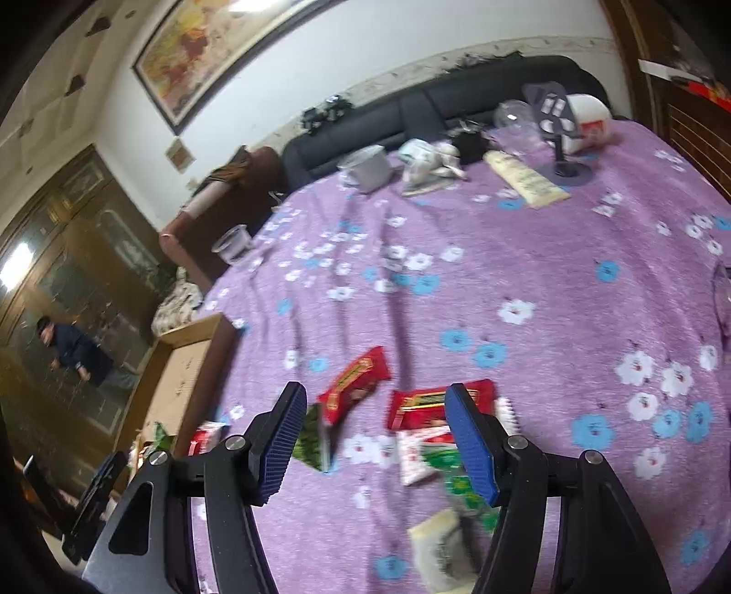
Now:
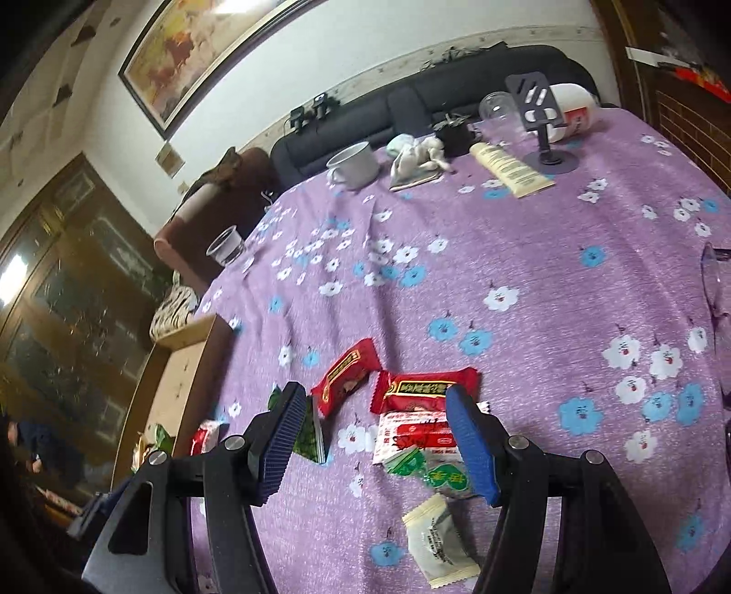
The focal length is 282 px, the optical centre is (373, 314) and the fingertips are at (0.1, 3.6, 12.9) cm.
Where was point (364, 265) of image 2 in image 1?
[376, 270]
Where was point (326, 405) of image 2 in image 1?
[335, 413]
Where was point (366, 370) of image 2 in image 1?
[375, 378]
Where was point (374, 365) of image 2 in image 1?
[384, 374]
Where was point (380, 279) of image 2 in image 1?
[392, 286]
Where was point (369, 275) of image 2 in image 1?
[381, 281]
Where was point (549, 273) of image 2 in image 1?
[564, 288]
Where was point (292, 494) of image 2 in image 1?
[293, 502]
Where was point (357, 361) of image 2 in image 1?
[369, 369]
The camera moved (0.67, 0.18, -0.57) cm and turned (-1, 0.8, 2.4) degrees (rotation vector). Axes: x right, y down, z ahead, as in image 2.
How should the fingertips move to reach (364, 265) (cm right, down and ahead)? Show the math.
Same point in image 1: (376, 270)
Lens distortion: small
With the camera's turn undone = (376, 270) rotated by (1, -0.8, -2.4) degrees = (370, 265)
Disparity in x = 370 − 364 = 6 px, too small to triangulate
Estimated depth ≈ 30.5 cm
Right of the camera = (x − centre x) × depth ÷ focal length = (364 − 373) × 30.5 ÷ 282 = -1.0 cm
Down from the camera = (y − centre y) × depth ÷ focal length = (265 − 314) × 30.5 ÷ 282 = -5.3 cm
Offset = (right, down, depth) − fingertips = (-1.0, -5.3, 30.5) − (0.1, 3.6, 12.9) = (-1.1, -8.9, 17.6) cm
Between the fingers? no
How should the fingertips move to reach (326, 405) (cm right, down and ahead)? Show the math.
Same point in image 1: (335, 413)
Lens distortion: small
With the camera's turn undone = (335, 413) rotated by (1, -0.8, -2.4) degrees = (335, 409)
Disparity in x = 335 − 326 = 9 px, too small to triangulate
Estimated depth ≈ 20.9 cm
Right of the camera ≈ -3.6 cm
Down from the camera ≈ 7.0 cm
Offset = (right, down, depth) − fingertips = (-3.6, 7.0, 20.9) − (0.1, 3.6, 12.9) = (-3.7, 3.4, 8.0) cm
Between the fingers? no
